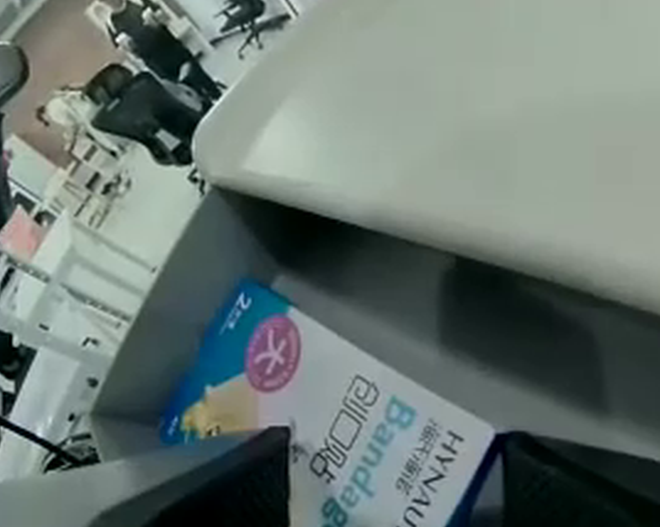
Operator: Which is farther from the spot the photo was taken from, pixel (x=114, y=124) or pixel (x=242, y=1)? Reply in plain English.
Robot: Pixel (x=242, y=1) lies farther out.
Operator: How much is the distance from pixel (x=173, y=185) to pixel (x=281, y=23)? Reply in plain English.
Robot: Close to 2.52 m.
Operator: What is the distance between the camera and pixel (x=124, y=213)? Reply in plain English.
Robot: 3.90 m or so.
Operator: From where this photo was taken, how far away is pixel (x=136, y=235)? Reply in plain English.
Robot: About 3.35 m.
Operator: distance from camera to pixel (x=173, y=185)? Reply in plain English.
Robot: Looks like 3.40 m.
